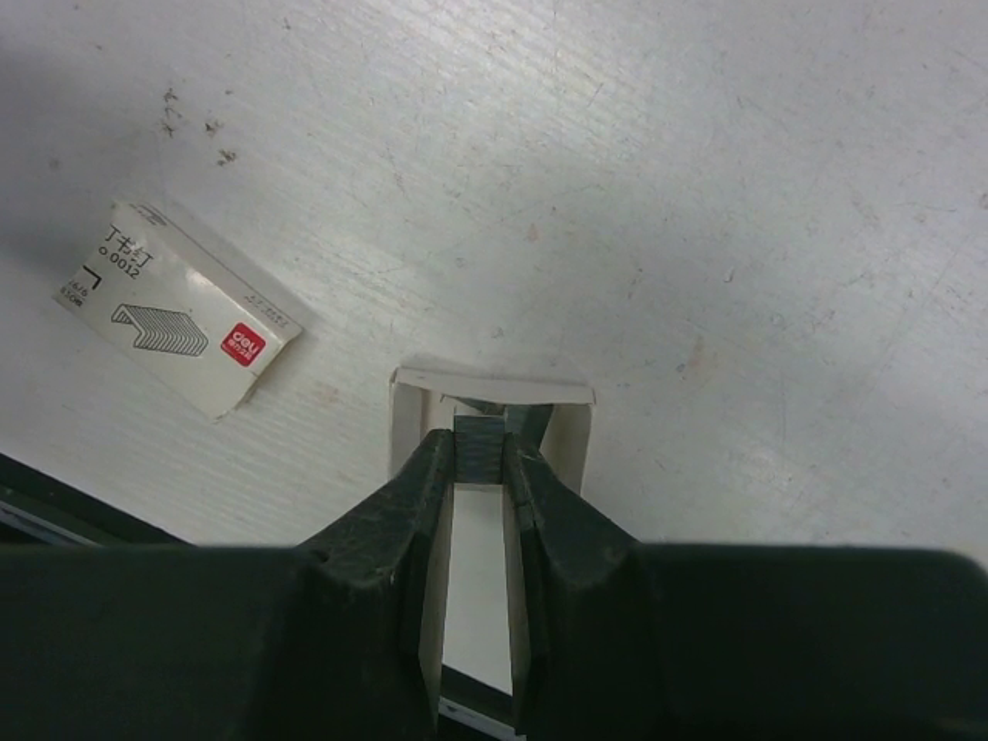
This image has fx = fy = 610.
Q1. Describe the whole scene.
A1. A scuffed, pale surface holds a small white box printed with a drawing of staples and a red deli logo, lying at an angle on the left. Near the bottom centre, two dark gripper fingers reach in and hold a small dark block over a small open white box. Dark strips run along the lower edge of the surface.

Q2. i need the depth for the staple box sleeve near column 178, row 307
A2. 14.6 centimetres

Q3. How much is the width of the staple box sleeve near column 178, row 307?
A3. 3.2 centimetres

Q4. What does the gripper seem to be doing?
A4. It seems to be putting a small dark block into an open box or taking it out.

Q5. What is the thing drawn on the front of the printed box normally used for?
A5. Fastening sheets of paper together

Q6. Estimate the physical length of the staple box sleeve near column 178, row 307 from the picture.
A6. 4.8 centimetres

